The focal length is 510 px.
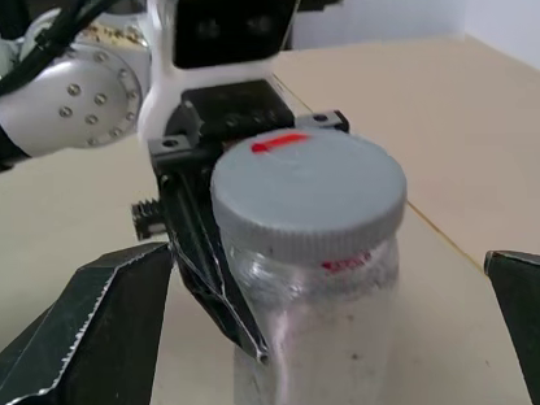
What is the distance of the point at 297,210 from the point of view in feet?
0.372

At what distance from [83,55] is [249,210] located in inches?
5.94

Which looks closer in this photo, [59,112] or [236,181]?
[236,181]

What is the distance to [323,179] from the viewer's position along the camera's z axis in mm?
124

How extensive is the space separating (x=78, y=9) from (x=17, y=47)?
96 mm

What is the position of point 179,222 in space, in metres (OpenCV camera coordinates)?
(-0.029, 0.007, 0.168)

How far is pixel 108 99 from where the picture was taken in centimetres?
23.8

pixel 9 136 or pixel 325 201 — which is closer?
pixel 325 201

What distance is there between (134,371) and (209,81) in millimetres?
125

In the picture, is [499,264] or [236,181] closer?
[499,264]

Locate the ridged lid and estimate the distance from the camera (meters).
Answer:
(309, 195), 0.119 meters

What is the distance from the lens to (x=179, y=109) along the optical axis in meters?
0.184

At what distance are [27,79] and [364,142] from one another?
0.424ft

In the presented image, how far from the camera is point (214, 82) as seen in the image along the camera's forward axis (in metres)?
0.185

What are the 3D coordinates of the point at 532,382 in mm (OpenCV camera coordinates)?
(45, 30, 84)

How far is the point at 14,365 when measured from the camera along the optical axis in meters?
0.061

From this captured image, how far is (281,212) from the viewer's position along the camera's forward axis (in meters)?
0.114

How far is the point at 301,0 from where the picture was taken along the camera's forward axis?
0.567 ft
